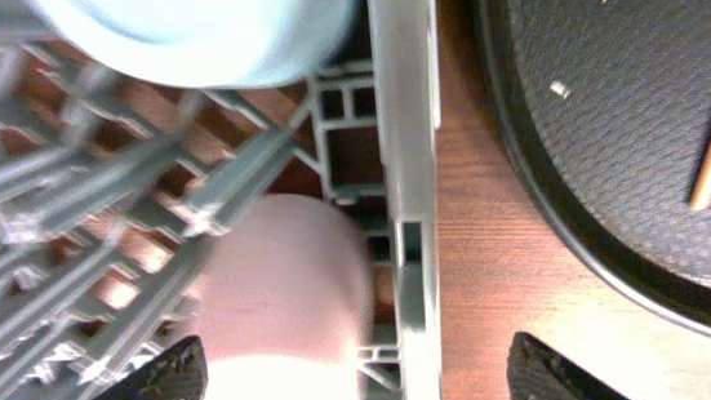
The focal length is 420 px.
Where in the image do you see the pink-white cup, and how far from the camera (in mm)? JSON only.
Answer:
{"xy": [284, 285], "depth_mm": 134}

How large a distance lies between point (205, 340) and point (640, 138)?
0.610ft

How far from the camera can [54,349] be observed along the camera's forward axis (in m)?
0.24

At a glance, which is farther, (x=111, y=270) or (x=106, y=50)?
(x=111, y=270)

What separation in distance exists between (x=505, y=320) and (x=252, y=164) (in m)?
0.16

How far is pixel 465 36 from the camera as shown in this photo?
17.0 centimetres

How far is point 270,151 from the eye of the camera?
159 millimetres

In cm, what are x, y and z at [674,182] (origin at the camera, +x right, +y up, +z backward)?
(14.0, 0.8, -18.1)

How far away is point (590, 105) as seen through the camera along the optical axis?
0.565 ft

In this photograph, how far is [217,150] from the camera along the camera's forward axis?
0.648 ft

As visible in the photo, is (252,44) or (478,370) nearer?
(252,44)

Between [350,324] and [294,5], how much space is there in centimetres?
9.6

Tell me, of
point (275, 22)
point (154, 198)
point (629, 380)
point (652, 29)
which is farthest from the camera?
point (629, 380)

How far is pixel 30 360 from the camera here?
233 millimetres

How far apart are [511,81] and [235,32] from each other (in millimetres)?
123

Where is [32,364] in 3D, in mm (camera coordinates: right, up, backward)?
(-180, -92, -233)

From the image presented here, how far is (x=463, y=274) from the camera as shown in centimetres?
21.6

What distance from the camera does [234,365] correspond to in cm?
11.5

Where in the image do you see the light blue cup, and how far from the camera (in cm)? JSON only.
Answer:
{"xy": [194, 29], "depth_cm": 8.0}
